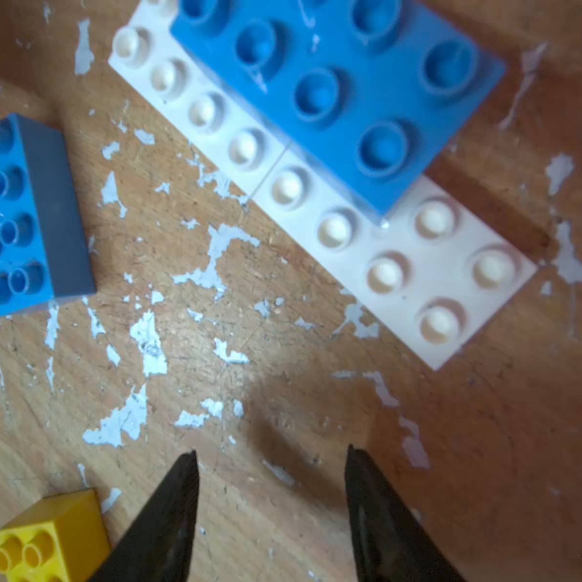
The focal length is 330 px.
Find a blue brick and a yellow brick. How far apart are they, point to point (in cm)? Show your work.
Blue brick: at (18, 199), depth ≈ 11.9 cm
Yellow brick: at (53, 546), depth ≈ 12.1 cm
Difference across the image ≈ 12.0 cm
Depth difference = 12.1 − 11.9 = 0.2 cm
Distance = √(difference across the image² + depth difference²) = √(12.0² + 0.2²) = 12.0 cm
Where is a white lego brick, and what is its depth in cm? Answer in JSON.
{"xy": [432, 271], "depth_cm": 8.5}
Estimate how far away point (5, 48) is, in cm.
14.6
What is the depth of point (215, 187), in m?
0.119
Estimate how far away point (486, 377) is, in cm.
9.6
